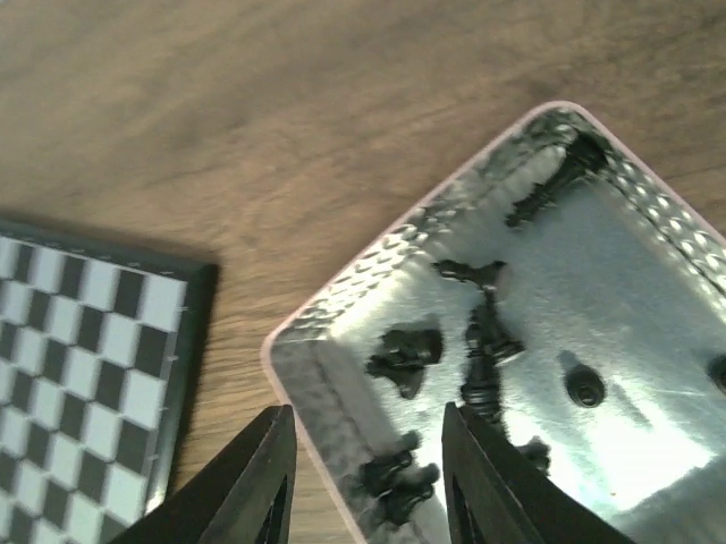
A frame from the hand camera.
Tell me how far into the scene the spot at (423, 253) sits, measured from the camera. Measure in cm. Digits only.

22.8

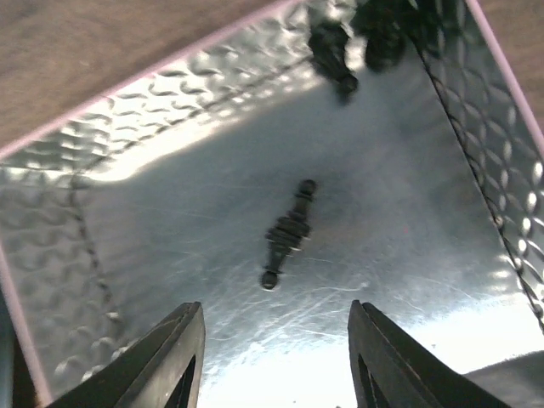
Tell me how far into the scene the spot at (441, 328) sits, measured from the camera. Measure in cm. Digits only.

13.6

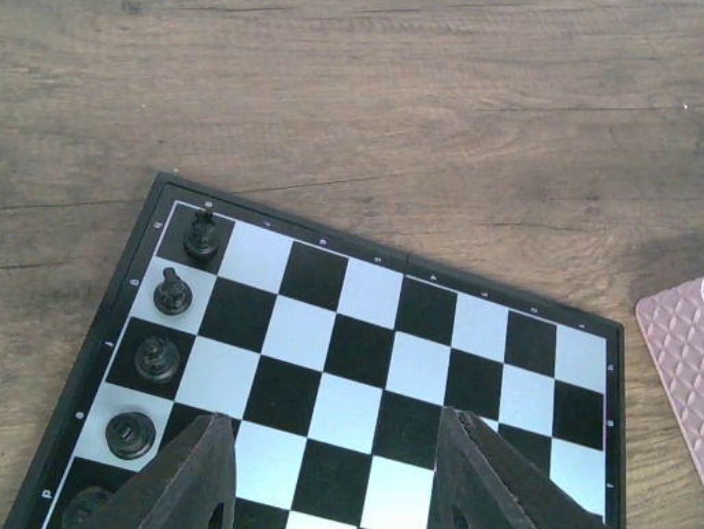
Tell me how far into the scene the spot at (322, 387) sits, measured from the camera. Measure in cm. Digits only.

26.2

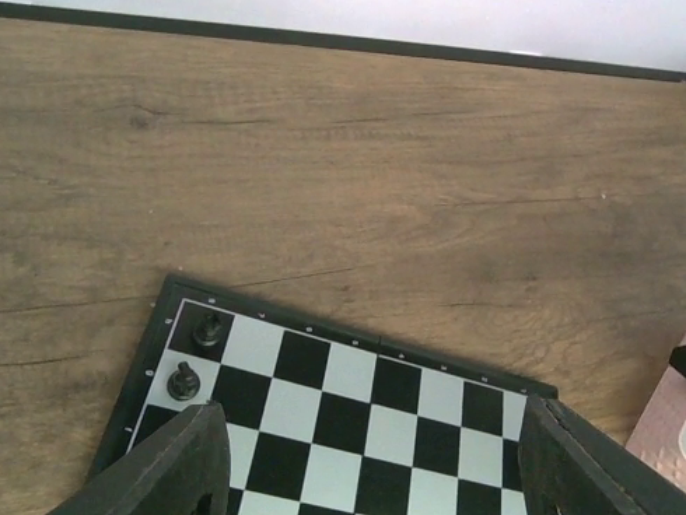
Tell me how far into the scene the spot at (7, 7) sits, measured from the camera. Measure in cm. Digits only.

42.4

